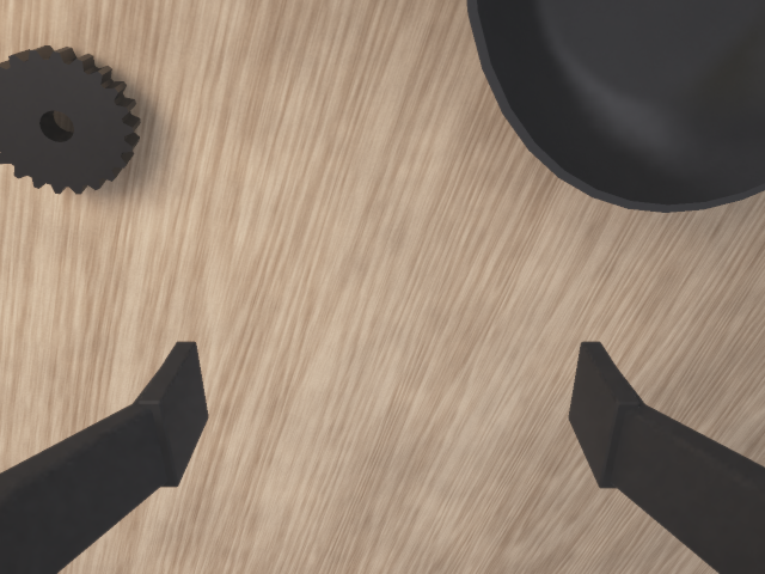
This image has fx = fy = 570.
With 10 centimeters more along my pointing direction, would I still be short of the gear? Yes or no? no
Before grasping the gear, what lateral and vertical alignment move is needed? (Unit: centimeters) left 9.7 centimeters; up 6.5 centimeters
Tell me the end-effector-frame translation to point (342, 385). (Unit: centimeters) left 2.1 centimeters; down 6.9 centimeters; forward 9.5 centimeters
Estimate how far point (723, 252) sits to the left or right of the gripper tips. (Unit: centimeters) right 16.1 centimeters
